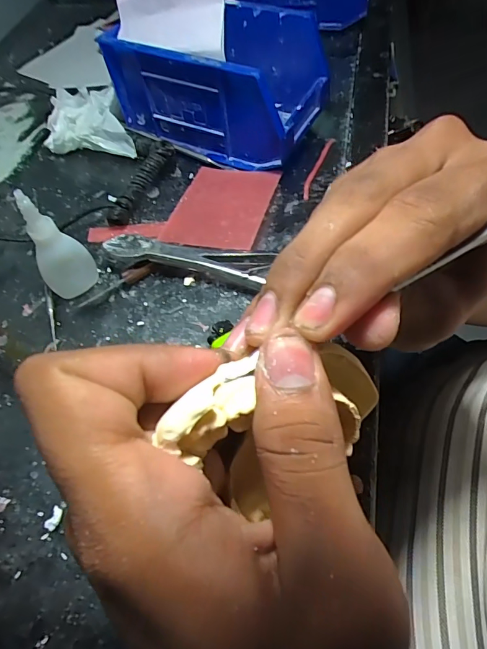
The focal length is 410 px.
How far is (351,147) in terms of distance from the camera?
378 mm

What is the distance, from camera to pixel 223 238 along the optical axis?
308mm

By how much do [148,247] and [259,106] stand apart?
13.6 centimetres

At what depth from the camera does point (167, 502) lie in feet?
0.29

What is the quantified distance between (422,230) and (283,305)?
43mm

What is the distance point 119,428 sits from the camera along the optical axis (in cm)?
9.7

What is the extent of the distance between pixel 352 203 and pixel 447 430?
211 mm

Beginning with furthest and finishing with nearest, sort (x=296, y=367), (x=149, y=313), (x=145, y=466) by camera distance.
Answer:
(x=149, y=313) > (x=296, y=367) > (x=145, y=466)

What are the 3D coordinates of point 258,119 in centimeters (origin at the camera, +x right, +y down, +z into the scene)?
(1.1, -16.0, 32.3)

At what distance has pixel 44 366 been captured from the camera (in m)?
0.10

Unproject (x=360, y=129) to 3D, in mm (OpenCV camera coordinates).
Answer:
(111, -185, 390)

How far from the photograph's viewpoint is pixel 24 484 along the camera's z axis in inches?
9.45

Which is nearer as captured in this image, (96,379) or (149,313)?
(96,379)

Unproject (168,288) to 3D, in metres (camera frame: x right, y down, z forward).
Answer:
(-0.056, -0.026, 0.305)

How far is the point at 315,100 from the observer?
355 millimetres

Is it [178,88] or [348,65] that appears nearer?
[178,88]

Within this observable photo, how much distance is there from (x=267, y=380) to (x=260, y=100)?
0.26 m

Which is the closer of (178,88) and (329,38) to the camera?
(178,88)

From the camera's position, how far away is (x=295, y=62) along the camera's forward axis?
366 mm

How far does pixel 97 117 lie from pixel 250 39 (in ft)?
0.50

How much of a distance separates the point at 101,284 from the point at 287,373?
23.7 cm

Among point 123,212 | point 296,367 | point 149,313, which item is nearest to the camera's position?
point 296,367

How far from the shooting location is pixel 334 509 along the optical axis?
0.09m
